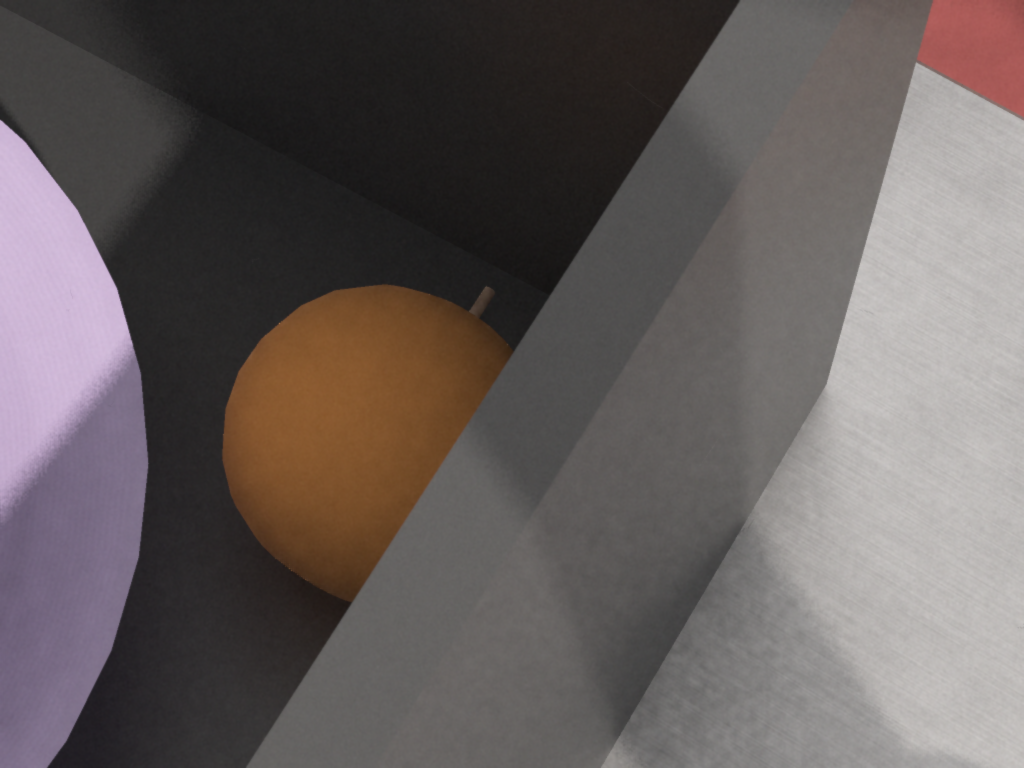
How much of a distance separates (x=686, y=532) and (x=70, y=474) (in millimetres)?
119

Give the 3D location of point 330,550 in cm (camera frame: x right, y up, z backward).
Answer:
(-3.5, -3.2, -51.6)

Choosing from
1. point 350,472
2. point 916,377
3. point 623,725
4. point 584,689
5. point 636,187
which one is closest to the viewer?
point 636,187

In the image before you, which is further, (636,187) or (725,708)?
(725,708)

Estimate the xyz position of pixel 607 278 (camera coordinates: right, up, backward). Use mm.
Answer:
(13, 14, -351)

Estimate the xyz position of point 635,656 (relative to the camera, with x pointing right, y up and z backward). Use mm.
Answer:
(24, -53, -511)

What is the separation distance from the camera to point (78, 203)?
1.968 feet

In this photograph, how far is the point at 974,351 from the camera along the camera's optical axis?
1.933 ft

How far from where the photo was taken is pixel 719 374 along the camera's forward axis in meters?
0.428

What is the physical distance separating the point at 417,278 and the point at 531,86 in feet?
0.296

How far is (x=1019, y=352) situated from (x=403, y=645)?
291 mm

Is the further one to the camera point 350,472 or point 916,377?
point 916,377

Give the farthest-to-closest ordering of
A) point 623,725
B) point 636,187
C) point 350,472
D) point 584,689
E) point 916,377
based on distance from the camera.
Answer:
point 916,377
point 623,725
point 350,472
point 584,689
point 636,187

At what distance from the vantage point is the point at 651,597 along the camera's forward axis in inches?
19.24

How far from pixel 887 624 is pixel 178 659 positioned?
150 mm

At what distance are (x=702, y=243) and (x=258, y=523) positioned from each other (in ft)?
0.635

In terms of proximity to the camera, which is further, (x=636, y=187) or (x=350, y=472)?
(x=350, y=472)

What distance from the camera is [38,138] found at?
60.7cm

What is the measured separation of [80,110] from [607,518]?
25.6 centimetres

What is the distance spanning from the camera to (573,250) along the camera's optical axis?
0.565 m

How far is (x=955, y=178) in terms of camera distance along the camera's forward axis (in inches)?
23.89

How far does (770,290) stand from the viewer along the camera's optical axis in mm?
434

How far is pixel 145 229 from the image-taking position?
597 millimetres
